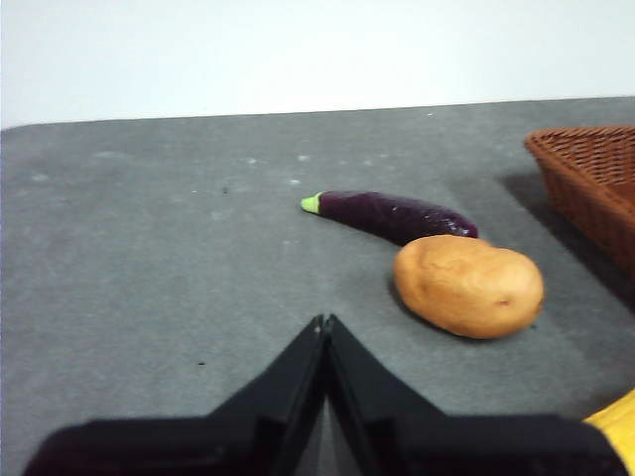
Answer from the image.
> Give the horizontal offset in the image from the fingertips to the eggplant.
Right by 55 millimetres.
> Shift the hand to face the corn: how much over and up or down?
Right by 130 millimetres; down by 76 millimetres.
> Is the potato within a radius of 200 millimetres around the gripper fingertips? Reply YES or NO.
YES.
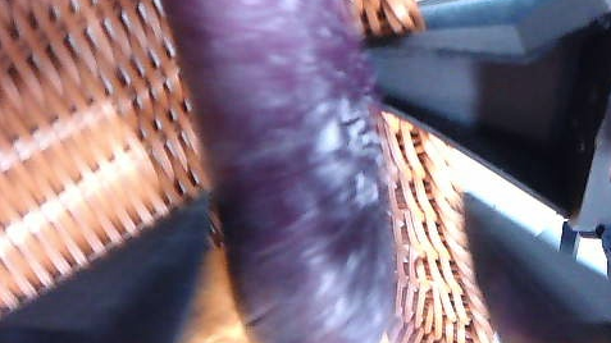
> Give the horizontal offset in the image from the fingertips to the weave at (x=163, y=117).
Left by 58 millimetres.
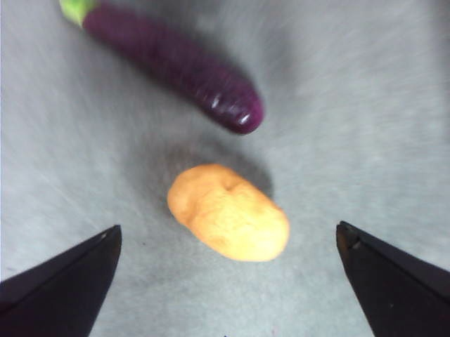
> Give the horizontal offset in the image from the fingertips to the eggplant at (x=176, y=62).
Left by 38 millimetres.
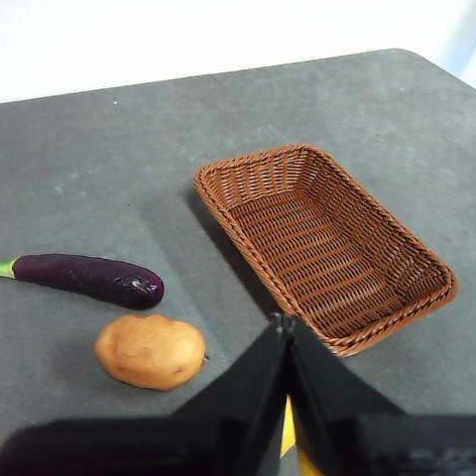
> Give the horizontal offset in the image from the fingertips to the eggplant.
Left by 200 millimetres.
